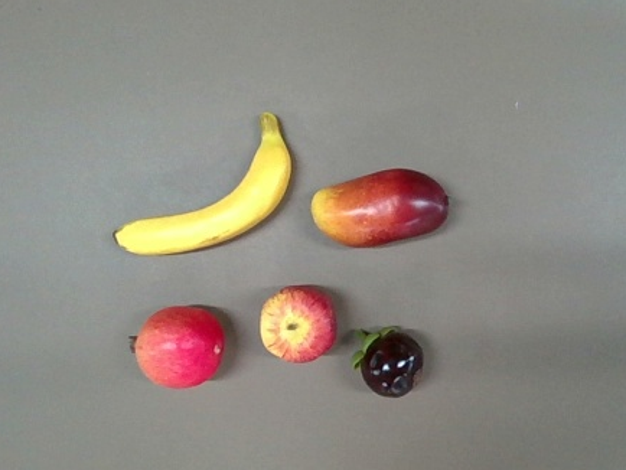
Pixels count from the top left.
Toward the apple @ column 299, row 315 in the image: is the banana moved up or down? down
Is the apple less wide than 0.11 m? Yes.
